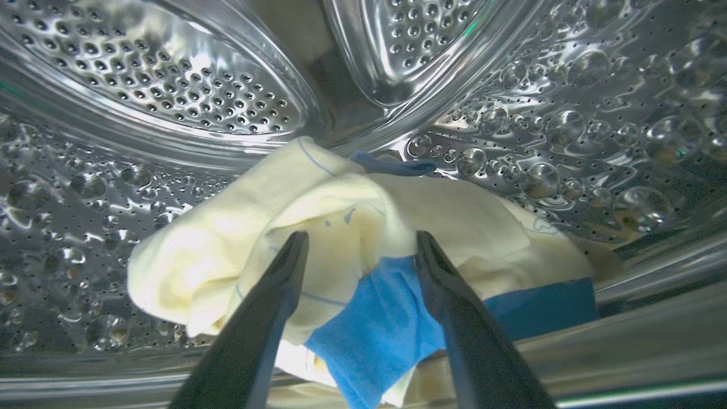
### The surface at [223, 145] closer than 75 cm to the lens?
Yep

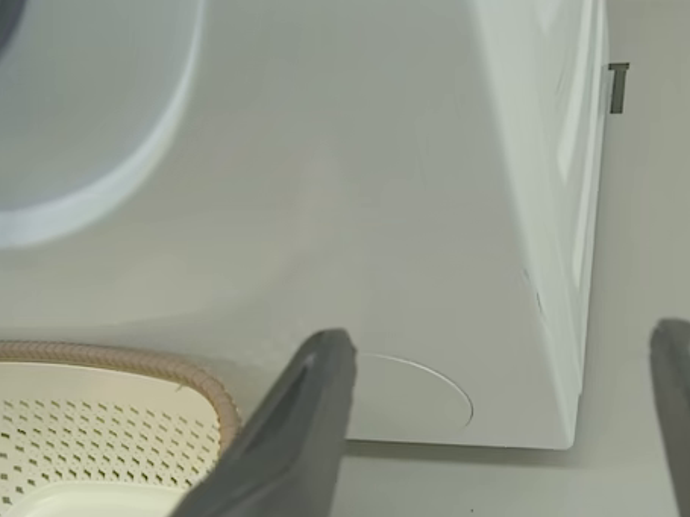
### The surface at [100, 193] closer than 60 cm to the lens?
Yep

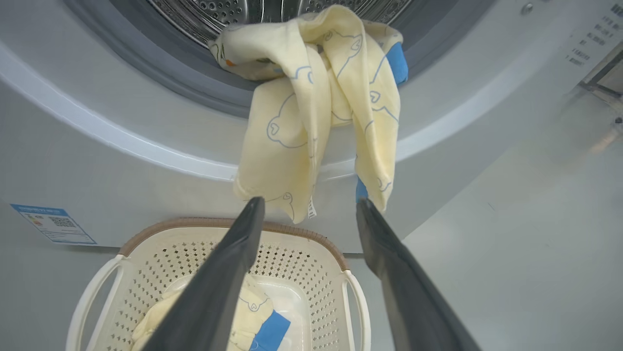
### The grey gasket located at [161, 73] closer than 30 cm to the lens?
Yep

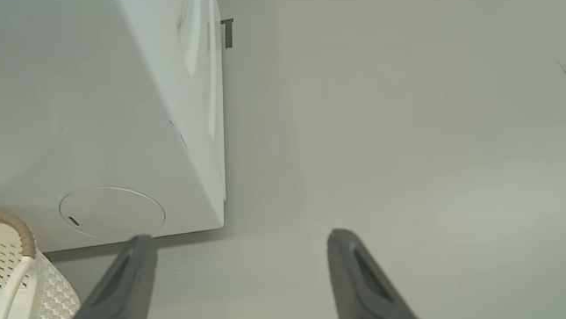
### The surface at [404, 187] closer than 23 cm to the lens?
Nope

